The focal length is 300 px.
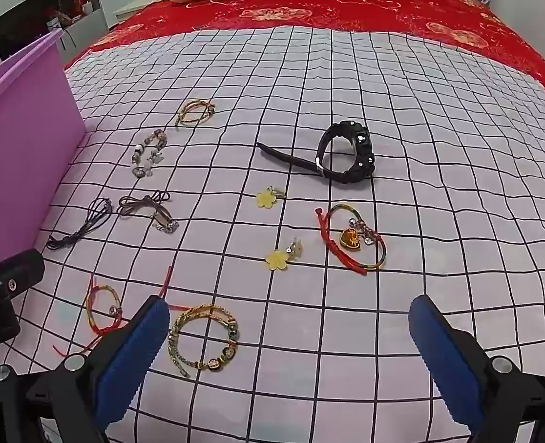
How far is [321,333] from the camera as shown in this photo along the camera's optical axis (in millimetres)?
229

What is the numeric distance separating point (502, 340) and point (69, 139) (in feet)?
1.96

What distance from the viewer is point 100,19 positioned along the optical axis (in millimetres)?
1686

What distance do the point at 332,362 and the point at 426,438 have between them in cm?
10.5

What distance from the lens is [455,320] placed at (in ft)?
0.72

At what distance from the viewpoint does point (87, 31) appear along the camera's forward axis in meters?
1.61

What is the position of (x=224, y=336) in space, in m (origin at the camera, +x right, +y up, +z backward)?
(-0.040, -0.094, -0.232)

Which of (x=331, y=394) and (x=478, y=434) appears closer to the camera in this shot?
(x=478, y=434)

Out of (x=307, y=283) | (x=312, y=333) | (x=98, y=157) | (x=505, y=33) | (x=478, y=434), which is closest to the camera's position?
(x=478, y=434)

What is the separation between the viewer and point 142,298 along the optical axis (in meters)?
0.26

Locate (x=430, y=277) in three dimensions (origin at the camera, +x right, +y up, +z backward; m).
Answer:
(0.146, -0.052, -0.248)

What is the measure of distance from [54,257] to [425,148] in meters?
0.48

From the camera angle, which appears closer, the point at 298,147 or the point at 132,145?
the point at 298,147

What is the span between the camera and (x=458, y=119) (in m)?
0.39

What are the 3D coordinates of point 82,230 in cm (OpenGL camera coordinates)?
(-22.5, -1.0, -30.4)

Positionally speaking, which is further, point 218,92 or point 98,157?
point 218,92

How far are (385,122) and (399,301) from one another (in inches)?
10.16

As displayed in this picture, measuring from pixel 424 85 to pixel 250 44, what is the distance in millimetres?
374

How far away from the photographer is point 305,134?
37.2 centimetres

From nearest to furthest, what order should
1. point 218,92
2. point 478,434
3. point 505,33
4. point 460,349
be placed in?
point 478,434 < point 460,349 < point 218,92 < point 505,33

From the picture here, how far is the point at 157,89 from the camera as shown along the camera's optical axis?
1.577ft

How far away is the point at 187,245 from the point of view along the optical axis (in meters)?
0.29

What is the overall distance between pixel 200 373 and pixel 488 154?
1.432 feet
